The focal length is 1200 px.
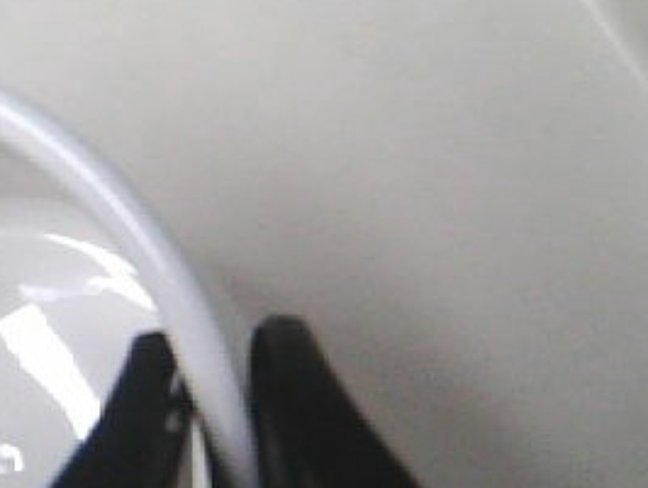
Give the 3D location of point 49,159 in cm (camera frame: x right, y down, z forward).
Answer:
(-2.6, -0.8, 11.3)

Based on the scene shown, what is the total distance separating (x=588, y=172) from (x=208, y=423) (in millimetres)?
183

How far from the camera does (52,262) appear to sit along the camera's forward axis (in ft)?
0.600

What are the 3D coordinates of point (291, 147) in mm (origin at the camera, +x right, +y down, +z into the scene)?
(-7, -21, 258)

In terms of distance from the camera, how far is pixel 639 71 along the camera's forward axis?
0.881 ft

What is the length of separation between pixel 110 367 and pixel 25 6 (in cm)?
10.3

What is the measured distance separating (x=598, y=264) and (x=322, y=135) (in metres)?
0.064

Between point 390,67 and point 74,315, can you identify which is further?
point 390,67

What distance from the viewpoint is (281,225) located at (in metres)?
0.256

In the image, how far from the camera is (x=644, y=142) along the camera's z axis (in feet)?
0.879

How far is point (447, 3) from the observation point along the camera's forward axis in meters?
0.265

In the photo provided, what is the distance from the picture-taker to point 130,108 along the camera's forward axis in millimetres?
253

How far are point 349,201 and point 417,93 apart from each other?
0.028 m

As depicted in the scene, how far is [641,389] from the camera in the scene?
0.263 metres

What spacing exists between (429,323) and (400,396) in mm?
16

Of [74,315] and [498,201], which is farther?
[498,201]

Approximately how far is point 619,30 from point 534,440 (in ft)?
0.295

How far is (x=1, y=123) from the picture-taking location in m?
0.113

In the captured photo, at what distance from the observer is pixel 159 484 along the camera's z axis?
0.087 m

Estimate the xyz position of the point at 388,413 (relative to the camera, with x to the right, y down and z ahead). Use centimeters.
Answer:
(1.3, 3.4, 25.6)
